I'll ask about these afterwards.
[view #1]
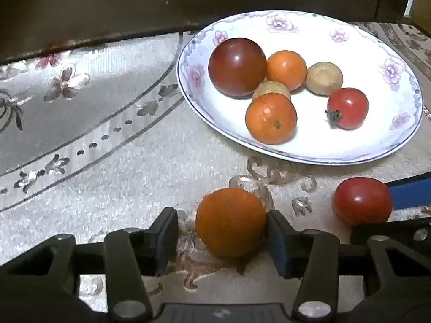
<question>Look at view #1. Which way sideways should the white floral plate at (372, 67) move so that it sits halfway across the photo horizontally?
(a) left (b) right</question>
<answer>a</answer>
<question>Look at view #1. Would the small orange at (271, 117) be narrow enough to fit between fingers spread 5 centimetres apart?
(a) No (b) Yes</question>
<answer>b</answer>
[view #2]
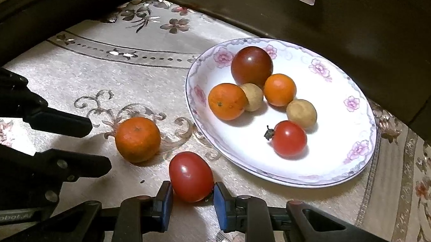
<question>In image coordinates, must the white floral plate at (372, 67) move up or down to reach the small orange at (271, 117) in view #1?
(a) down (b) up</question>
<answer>a</answer>
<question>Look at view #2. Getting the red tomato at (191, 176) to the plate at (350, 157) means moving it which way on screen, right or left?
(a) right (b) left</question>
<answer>a</answer>
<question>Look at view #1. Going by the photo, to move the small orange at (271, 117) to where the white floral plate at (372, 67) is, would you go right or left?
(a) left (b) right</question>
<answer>b</answer>
